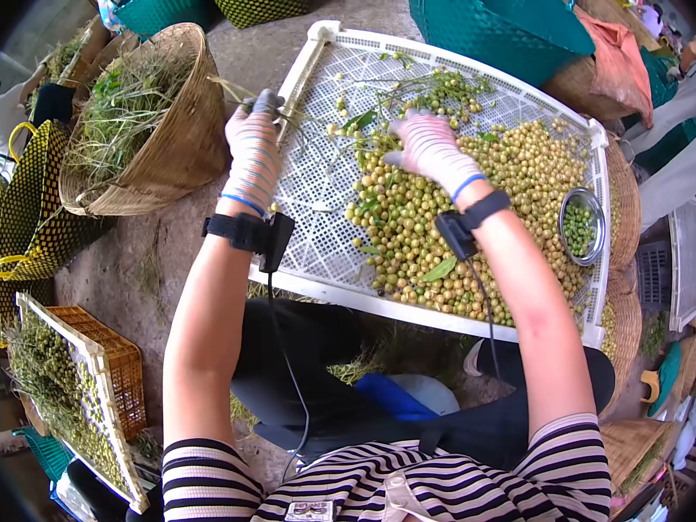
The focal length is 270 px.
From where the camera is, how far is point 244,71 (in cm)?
83.9

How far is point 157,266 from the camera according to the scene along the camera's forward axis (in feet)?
2.59

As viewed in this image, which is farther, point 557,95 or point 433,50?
point 557,95

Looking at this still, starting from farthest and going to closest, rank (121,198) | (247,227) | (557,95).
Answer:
(557,95) > (121,198) > (247,227)

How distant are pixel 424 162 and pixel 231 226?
24.6cm

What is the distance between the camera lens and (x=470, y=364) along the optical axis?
0.66 m

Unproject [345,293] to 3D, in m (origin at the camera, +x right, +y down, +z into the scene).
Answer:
(-0.004, 0.051, 0.416)

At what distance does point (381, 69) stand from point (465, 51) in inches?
10.86

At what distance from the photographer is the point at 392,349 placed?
0.68 metres

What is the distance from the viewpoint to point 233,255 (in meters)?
0.25

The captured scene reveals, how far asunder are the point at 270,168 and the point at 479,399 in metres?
0.88

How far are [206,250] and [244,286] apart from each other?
2.24 inches

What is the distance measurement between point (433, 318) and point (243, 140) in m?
0.37

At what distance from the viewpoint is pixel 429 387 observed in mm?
539

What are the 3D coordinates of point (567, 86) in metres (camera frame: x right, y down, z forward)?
(0.850, -0.680, 0.601)

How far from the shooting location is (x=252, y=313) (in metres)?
0.28

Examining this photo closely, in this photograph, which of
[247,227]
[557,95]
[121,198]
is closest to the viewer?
[247,227]

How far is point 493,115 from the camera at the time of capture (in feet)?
1.58

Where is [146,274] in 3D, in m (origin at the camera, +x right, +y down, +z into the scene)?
(-0.727, 0.052, 0.767)

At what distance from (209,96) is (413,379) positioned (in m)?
0.82

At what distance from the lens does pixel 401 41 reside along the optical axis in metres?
0.47

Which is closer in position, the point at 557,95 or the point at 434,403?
the point at 434,403
